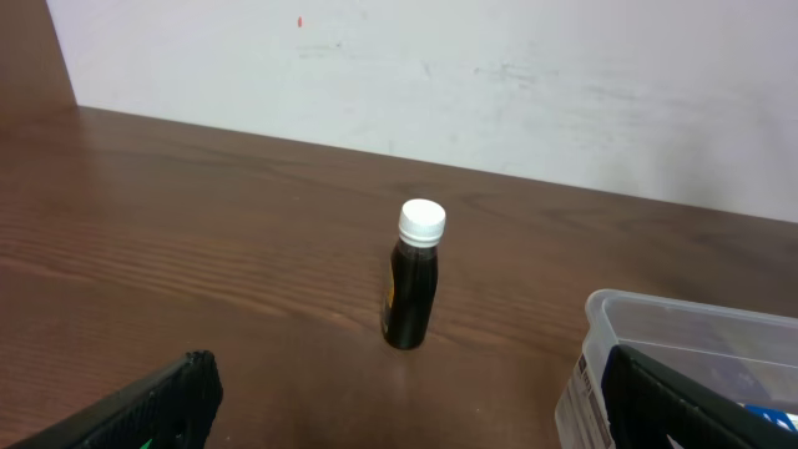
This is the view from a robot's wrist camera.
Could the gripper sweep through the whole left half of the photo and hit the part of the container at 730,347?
No.

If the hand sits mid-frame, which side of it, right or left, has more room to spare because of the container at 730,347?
Left.

